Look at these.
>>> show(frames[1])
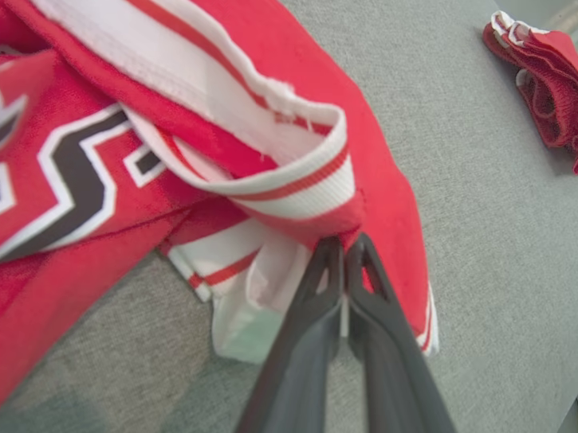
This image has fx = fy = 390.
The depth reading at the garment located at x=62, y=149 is 10.1 centimeters.
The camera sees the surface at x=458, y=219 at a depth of 21.1 centimeters.
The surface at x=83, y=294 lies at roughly 9.7 centimeters from the camera.
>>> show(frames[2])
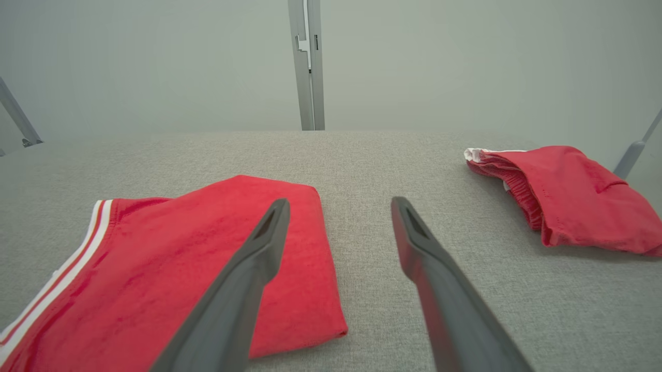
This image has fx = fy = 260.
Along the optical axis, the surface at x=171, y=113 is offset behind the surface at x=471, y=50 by 13.0 centimeters.
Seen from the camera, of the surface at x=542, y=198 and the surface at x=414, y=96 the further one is the surface at x=414, y=96.
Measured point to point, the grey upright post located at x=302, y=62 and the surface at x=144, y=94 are 46.6 centimeters apart.
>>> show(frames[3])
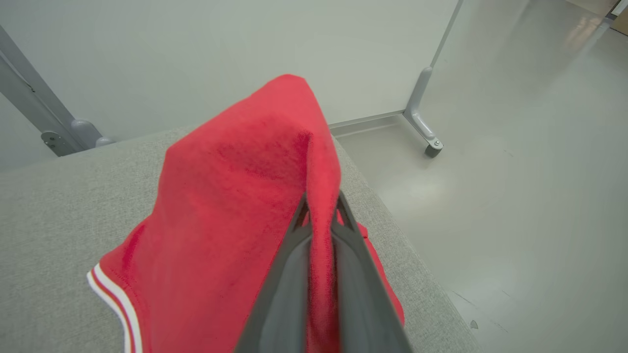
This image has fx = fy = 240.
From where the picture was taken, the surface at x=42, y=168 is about 27.5 centimeters away.
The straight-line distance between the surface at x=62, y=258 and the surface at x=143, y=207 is 7.8 centimeters.
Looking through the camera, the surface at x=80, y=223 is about 23.2 centimeters away.
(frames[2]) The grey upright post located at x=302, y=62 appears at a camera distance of 64.7 centimeters.
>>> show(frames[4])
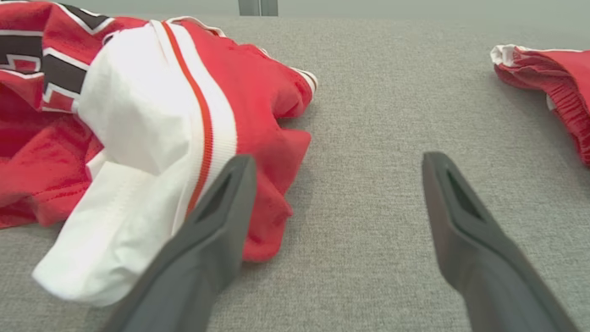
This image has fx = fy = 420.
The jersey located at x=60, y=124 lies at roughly 21.4 centimeters from the camera.
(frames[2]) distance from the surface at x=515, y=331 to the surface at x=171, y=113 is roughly 87.8 centimeters
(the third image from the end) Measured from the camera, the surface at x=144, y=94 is 70.8 centimeters away.
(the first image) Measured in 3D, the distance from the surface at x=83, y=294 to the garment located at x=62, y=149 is 3.6 centimeters.
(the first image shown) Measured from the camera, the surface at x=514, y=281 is 22.7 centimeters away.
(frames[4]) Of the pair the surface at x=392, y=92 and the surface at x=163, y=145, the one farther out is the surface at x=392, y=92.
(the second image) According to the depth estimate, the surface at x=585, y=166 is 27.7 centimeters from the camera.
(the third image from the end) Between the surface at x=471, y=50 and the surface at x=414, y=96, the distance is 16.6 centimeters.
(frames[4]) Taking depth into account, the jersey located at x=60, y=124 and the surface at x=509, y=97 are 30.4 centimeters apart.
